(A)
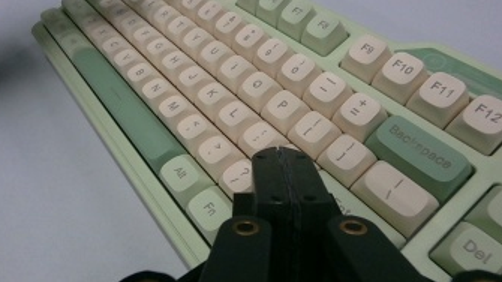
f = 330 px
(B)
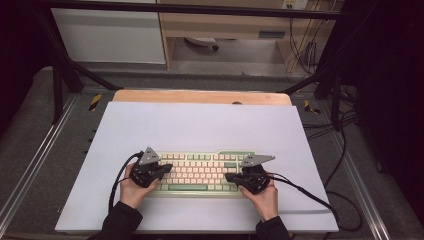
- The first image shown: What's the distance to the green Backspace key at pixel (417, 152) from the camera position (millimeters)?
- about 123 mm
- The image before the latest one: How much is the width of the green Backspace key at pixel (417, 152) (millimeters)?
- about 18 mm
